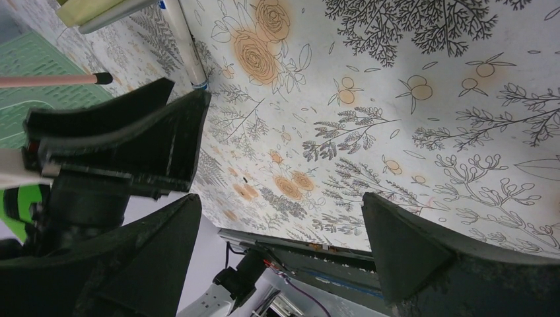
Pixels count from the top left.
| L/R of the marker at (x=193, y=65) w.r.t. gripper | Left |
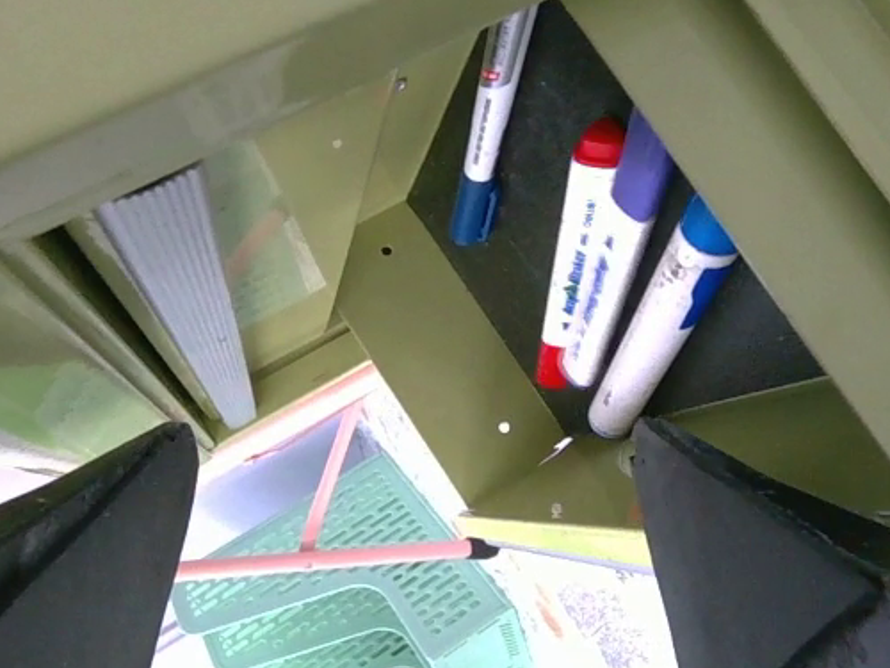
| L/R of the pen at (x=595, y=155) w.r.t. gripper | Right |
